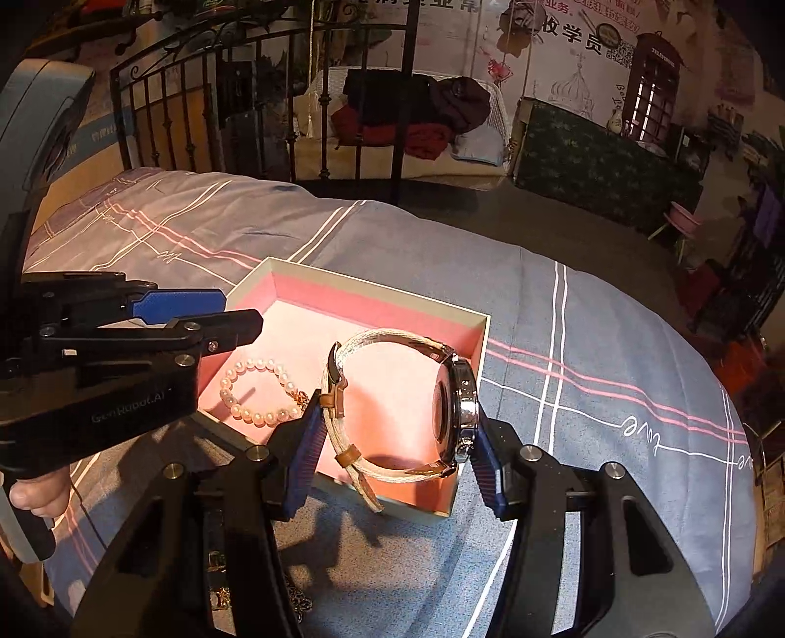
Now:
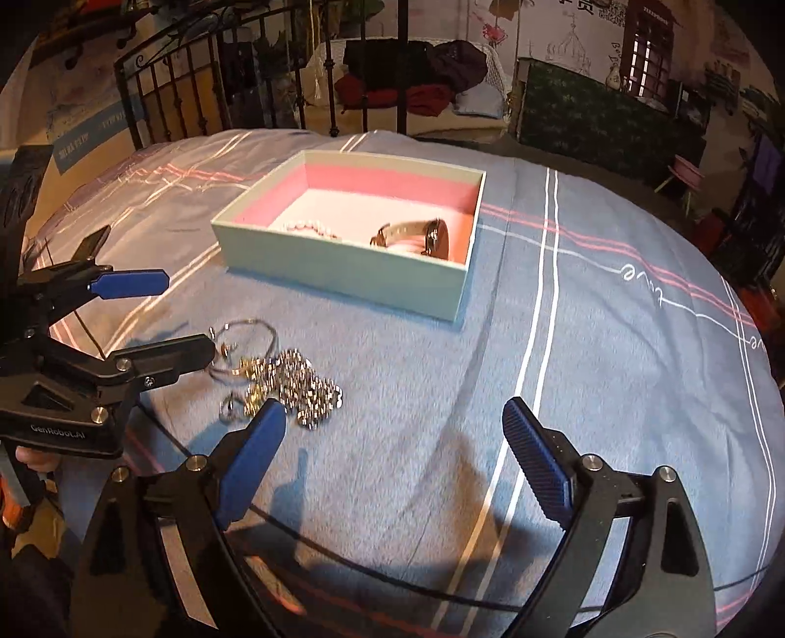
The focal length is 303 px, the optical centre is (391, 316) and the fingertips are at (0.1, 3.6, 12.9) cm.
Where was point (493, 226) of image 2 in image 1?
[491, 377]
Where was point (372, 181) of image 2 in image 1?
[351, 307]
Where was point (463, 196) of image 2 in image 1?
[462, 338]
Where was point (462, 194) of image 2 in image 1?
[462, 337]
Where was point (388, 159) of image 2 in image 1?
[372, 288]
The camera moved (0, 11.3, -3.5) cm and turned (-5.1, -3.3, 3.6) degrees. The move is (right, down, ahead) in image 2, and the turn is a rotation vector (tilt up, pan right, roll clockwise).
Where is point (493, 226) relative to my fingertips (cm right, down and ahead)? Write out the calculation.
Match in image 1: (491, 377)
Lens distortion: too large to triangulate
Estimated depth ≈ 27.9 cm
Right of the camera ≈ 10.1 cm
Down from the camera ≈ -8.9 cm
From the fingertips = (right, down, depth) - fingertips = (10.1, -8.9, 27.9) - (0.1, 3.6, 12.9) = (10.0, -12.5, 15.0) cm
Between the fingers? no
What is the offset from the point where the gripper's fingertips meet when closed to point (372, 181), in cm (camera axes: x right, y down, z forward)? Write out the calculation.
Match in image 1: (351, 307)
Lens distortion: too large to triangulate
Estimated depth ≈ 29.7 cm
Right of the camera ≈ -2.1 cm
Down from the camera ≈ -14.3 cm
From the fingertips = (right, down, depth) - fingertips = (-2.1, -14.3, 29.7) - (0.1, 3.6, 12.9) = (-2.2, -17.9, 16.8) cm
Between the fingers? no
